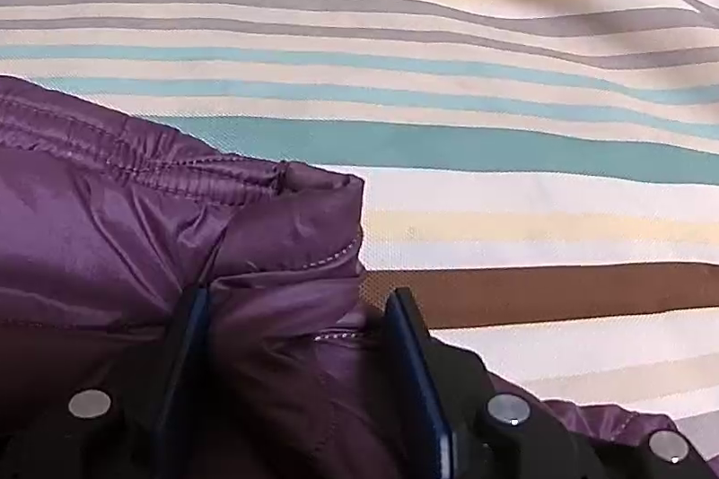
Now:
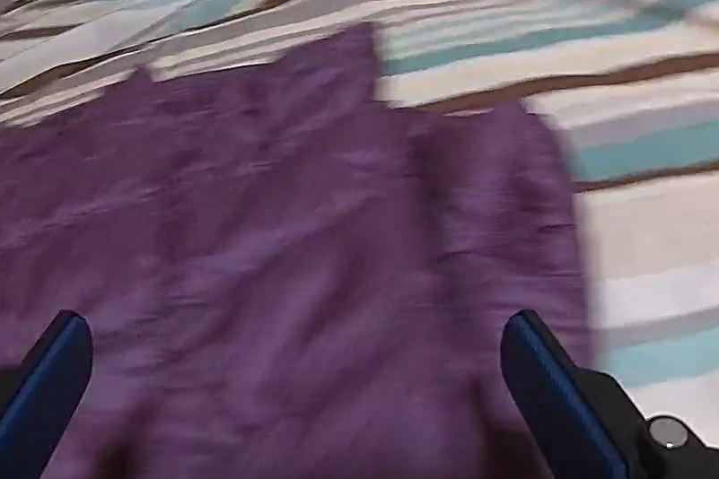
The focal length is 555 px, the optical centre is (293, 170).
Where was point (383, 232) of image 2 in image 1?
out of view
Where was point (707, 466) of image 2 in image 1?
on the gripper
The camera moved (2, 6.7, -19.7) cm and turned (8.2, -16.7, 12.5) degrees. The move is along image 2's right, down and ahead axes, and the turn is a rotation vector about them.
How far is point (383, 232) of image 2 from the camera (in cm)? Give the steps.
In image 1: out of view, so can't triangulate
Estimated depth ≈ 17.9 cm
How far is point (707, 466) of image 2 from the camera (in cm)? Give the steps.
In image 1: it moves with the camera, so can't triangulate
Estimated depth ≈ 5.5 cm
